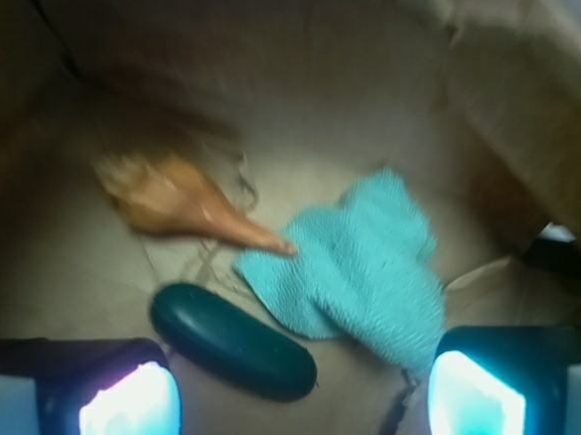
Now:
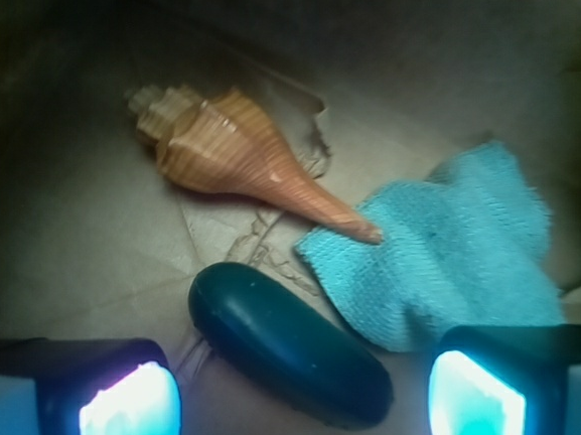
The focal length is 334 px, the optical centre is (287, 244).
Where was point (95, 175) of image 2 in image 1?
[75, 224]
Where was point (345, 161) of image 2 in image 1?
[271, 194]
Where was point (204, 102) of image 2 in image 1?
[149, 167]
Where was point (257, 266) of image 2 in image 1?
[203, 282]
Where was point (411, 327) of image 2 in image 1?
[321, 317]
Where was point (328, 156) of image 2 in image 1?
[254, 193]
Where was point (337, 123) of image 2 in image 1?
[262, 166]
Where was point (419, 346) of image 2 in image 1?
[330, 332]
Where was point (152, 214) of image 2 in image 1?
[121, 250]
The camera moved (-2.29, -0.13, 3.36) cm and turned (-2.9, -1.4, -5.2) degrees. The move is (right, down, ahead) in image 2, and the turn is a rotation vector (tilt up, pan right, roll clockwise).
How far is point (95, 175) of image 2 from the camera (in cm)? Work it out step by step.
Same point in image 1: (75, 224)
Lens distortion: too large to triangulate
Estimated depth ~ 10.6 cm
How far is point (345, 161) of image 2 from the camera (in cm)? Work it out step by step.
Same point in image 1: (271, 194)
Lens distortion: small
With the camera's turn undone = (271, 194) rotated by (2.9, 1.4, 5.2) degrees = (284, 176)
Disparity in x = 284 - 345 = -61 px
Pixels from centre = 284 - 287 = -3 px
Depth = (focal length * move right - pixels from centre * move ahead) / disparity = (334 * (-2.29) - (-3) * 3.36) / (-61) = (-764.86 - (-10.08)) / (-61) = -754.78 / (-61) = 12.4 cm
